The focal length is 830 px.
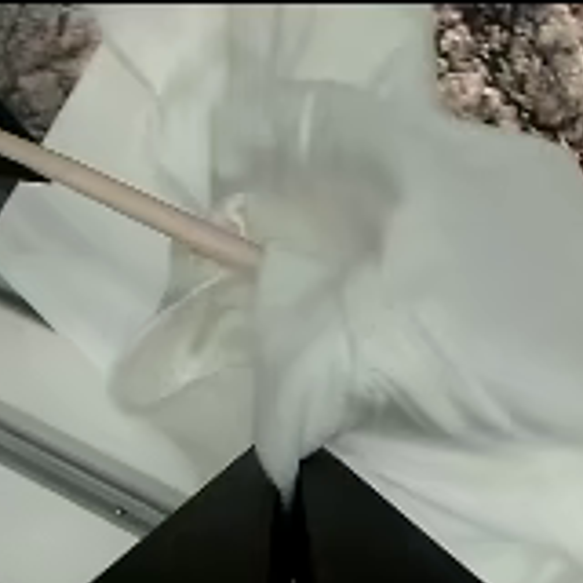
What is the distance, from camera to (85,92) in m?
0.506

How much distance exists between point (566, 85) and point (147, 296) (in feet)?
0.871

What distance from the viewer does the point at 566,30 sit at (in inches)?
16.30

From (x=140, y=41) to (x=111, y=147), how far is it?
0.207 ft

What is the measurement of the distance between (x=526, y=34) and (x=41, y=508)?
433mm

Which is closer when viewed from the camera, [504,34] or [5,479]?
[504,34]

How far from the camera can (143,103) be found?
0.493m

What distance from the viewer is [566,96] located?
0.416 metres

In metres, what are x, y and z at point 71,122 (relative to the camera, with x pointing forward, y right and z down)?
(0.513, -0.133, -0.102)

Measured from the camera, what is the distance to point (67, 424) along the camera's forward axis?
0.559 m

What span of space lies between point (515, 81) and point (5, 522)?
1.478 ft

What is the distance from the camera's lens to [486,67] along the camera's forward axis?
42.6 cm

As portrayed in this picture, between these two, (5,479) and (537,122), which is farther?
(5,479)

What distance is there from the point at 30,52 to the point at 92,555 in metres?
0.332

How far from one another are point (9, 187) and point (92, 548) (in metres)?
0.250

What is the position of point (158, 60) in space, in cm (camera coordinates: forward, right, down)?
(48.2, -7.5, -13.0)

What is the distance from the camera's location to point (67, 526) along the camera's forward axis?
572 millimetres

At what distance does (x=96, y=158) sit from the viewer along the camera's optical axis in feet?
1.676

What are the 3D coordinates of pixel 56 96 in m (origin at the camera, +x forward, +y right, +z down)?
(0.515, -0.142, -0.118)

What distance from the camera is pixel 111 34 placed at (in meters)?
0.491
